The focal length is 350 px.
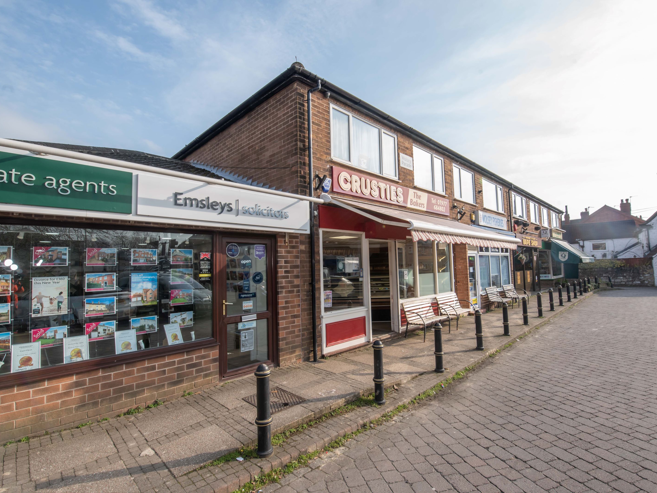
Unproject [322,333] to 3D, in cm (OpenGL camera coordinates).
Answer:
(-11, -172, -687)

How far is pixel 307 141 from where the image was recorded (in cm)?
674

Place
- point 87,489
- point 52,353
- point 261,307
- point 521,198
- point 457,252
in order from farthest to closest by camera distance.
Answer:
point 521,198, point 457,252, point 261,307, point 52,353, point 87,489

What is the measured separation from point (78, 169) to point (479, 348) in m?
7.66

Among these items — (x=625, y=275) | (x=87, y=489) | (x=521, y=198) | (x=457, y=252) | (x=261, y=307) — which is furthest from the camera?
(x=625, y=275)

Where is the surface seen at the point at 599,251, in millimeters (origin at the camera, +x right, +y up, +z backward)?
(32087, -580, -40503)

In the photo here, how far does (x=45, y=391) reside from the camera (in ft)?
13.1

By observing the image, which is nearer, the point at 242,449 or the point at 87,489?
the point at 87,489

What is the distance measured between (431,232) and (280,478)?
17.7 ft

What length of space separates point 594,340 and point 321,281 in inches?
272

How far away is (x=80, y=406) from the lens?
4210 millimetres

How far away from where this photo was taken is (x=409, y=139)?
9.93 meters

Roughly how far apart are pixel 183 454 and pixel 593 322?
40.4 ft

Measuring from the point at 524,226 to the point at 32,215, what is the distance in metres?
20.0

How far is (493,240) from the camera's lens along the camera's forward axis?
9590 mm

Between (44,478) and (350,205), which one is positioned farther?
(350,205)

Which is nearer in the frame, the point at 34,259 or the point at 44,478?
the point at 44,478

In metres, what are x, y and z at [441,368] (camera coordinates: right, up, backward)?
(1.98, -2.13, -6.02)

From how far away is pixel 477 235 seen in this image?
8804mm

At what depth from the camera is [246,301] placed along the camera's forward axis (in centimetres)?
604

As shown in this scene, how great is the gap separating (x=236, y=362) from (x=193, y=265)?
1808 millimetres

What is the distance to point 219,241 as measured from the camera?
18.4 feet

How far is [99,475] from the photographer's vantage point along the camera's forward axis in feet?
10.4
